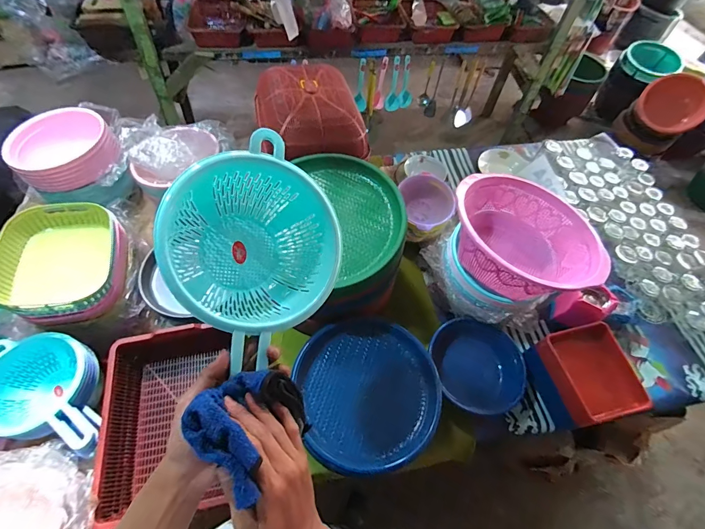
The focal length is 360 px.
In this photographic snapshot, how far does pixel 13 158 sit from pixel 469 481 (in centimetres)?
193.9

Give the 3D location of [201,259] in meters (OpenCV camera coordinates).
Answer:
(-0.212, -0.007, 0.503)

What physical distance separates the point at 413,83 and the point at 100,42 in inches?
60.38

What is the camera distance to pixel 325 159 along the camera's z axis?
3.193 feet

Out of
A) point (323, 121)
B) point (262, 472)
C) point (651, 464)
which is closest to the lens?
point (262, 472)

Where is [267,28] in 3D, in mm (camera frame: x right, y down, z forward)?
(-388, -1083, 1646)

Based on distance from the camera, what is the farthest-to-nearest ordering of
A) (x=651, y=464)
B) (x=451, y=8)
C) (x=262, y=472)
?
(x=451, y=8) → (x=651, y=464) → (x=262, y=472)

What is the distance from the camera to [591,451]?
3.671ft

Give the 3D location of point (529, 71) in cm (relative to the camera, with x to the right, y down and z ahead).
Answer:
(101.6, -111.2, 206.1)

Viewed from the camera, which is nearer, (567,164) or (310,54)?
(567,164)

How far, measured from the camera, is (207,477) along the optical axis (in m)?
0.387

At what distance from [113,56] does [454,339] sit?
2029 mm

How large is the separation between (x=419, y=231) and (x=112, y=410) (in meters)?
0.925

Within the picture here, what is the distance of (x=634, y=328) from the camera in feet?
3.786

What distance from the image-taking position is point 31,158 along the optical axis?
1.158 meters

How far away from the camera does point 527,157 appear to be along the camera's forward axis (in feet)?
5.102

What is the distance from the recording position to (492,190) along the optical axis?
3.342ft

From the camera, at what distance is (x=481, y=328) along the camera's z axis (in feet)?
3.366

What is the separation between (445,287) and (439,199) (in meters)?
0.303

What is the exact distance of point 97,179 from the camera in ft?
3.788

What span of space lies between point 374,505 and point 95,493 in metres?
0.932

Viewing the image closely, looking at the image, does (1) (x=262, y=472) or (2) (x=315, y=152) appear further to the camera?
(2) (x=315, y=152)

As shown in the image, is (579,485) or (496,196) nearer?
(496,196)
